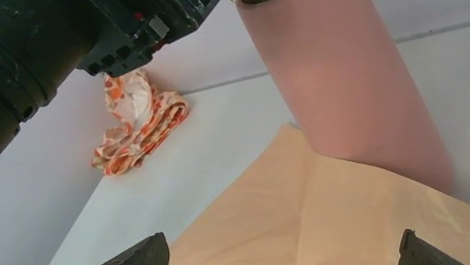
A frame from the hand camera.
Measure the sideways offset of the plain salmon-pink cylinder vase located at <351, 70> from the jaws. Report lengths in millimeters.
Best guess: 51 millimeters right.
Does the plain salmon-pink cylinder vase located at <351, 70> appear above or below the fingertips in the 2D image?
The plain salmon-pink cylinder vase located at <351, 70> appears above the fingertips in the 2D image.
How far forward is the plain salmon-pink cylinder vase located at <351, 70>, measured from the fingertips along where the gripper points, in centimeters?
Approx. 20.3 centimeters.
